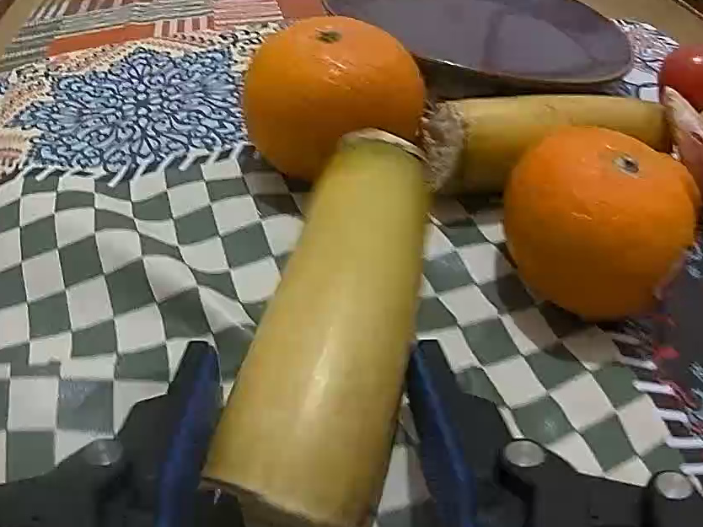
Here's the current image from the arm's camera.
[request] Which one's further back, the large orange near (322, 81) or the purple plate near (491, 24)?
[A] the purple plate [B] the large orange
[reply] [A]
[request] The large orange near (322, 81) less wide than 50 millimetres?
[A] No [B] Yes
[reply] [A]
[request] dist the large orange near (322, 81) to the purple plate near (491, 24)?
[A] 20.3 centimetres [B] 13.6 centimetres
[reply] [A]
